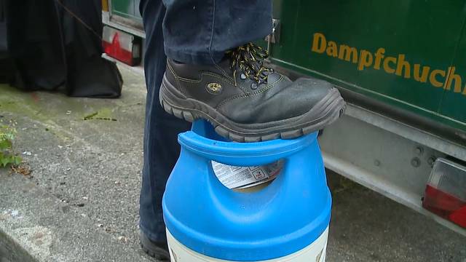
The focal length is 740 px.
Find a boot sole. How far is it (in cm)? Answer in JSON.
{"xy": [253, 131], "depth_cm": 123.5}
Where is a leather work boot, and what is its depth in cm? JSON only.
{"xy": [248, 97], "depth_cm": 126.0}
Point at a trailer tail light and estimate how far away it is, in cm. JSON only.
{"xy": [121, 46], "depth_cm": 225.9}
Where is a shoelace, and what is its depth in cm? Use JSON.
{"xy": [250, 62], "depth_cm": 129.1}
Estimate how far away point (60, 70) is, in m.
2.788
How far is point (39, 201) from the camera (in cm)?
186.8
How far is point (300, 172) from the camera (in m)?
1.225
